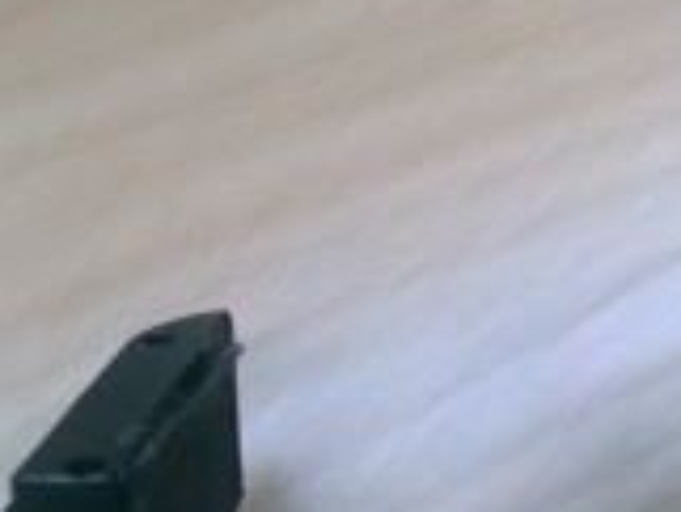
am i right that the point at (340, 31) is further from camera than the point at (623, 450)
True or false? true
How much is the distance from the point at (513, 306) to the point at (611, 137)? about 3.5 cm
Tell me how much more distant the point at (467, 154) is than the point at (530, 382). about 2.1 cm
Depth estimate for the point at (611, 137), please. about 14.1 cm
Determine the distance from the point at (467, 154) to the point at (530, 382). about 3.9 cm
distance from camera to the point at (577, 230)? about 13.1 cm
